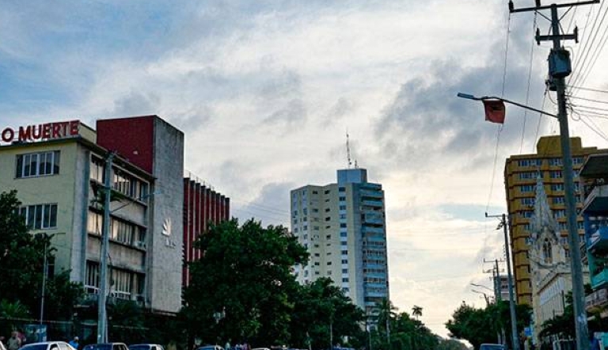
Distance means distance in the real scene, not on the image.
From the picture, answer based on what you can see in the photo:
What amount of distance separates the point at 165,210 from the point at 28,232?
19.9 meters

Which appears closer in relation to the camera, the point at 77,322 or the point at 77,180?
the point at 77,322

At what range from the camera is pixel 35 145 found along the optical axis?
54123 millimetres

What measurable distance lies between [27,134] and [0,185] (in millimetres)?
4364

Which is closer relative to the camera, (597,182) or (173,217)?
(597,182)

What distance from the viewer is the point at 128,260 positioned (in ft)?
195

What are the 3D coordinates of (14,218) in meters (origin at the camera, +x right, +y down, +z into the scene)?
(-18.12, 2.75, 45.26)

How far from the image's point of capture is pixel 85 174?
176 ft

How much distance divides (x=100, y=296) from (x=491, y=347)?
25143 mm

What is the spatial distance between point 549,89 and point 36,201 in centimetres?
3994

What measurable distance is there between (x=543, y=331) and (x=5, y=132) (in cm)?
4523

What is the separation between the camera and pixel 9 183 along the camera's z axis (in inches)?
2139

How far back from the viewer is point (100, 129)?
6712 cm

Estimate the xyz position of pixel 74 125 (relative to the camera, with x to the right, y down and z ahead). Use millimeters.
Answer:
(-17229, -3722, 54611)

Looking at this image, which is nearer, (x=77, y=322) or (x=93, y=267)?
(x=77, y=322)

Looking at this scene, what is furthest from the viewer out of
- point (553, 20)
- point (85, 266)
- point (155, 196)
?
point (155, 196)

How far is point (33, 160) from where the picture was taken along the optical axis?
2135 inches

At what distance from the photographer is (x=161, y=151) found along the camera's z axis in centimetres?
6573

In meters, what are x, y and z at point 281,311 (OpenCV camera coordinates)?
(-1.86, 11.20, 60.08)

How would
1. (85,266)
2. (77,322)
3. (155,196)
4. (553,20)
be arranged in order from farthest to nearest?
(155,196) > (85,266) > (77,322) > (553,20)

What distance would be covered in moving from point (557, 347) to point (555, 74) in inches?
2165

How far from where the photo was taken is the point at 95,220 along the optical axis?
5467 centimetres

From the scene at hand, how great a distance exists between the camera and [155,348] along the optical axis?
131 feet
